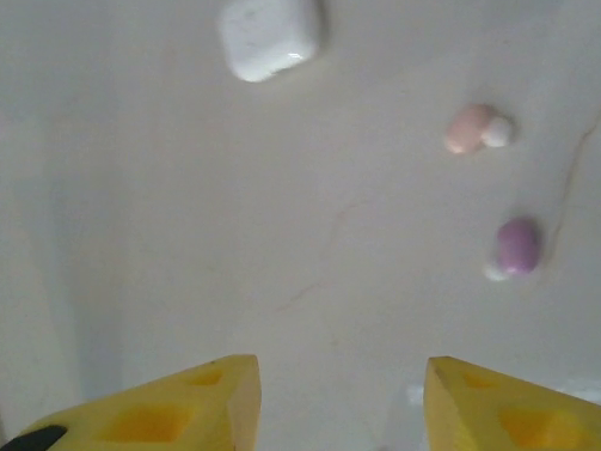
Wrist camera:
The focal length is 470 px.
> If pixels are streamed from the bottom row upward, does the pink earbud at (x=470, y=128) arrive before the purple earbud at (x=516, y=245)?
no
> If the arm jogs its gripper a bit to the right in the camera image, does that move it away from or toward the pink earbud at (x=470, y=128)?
toward
